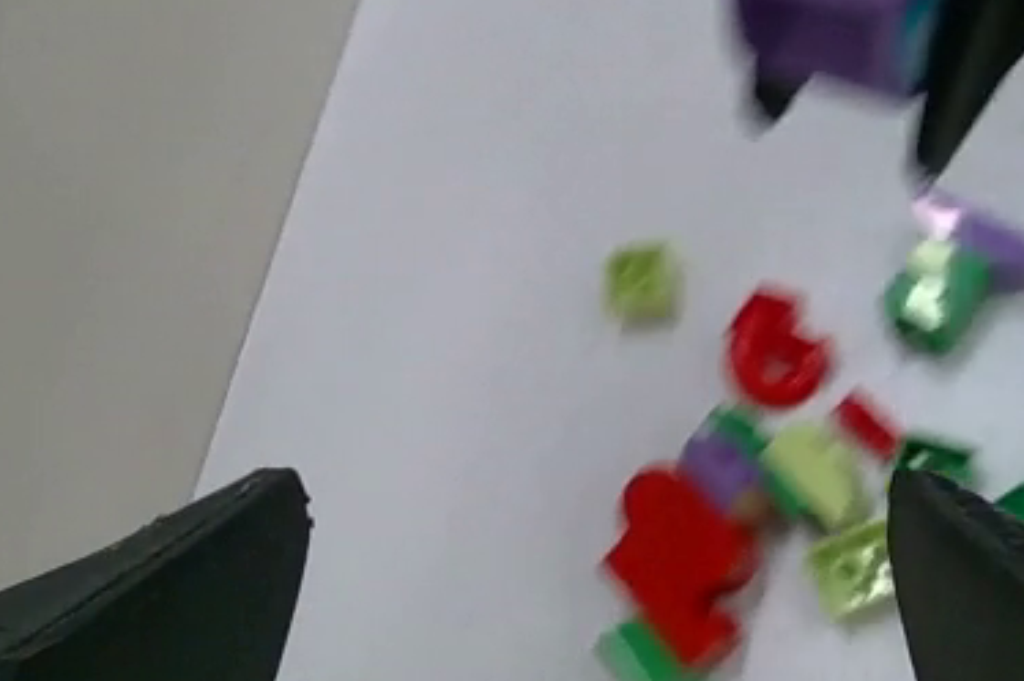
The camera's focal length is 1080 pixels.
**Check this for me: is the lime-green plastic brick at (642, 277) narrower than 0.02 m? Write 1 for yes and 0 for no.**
0

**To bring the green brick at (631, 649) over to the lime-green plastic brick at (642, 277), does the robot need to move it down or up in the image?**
up

